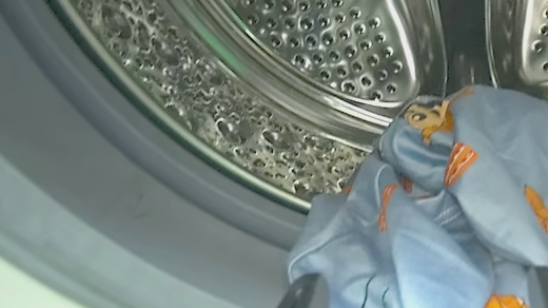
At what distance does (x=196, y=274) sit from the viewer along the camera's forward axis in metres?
0.169

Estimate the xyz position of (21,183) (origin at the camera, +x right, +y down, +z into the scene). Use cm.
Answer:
(-6.4, 0.8, 15.6)

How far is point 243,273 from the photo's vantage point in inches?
6.93

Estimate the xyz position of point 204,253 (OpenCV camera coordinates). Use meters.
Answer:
(-0.022, 0.033, 0.178)

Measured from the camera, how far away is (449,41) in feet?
1.454

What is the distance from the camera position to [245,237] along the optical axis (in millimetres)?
192

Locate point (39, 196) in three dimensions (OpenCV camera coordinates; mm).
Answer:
(-61, 12, 157)

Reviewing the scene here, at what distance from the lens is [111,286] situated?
0.169 m

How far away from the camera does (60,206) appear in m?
0.158

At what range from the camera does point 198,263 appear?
0.566ft

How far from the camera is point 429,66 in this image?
45.6 centimetres

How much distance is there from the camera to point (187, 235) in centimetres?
17.9
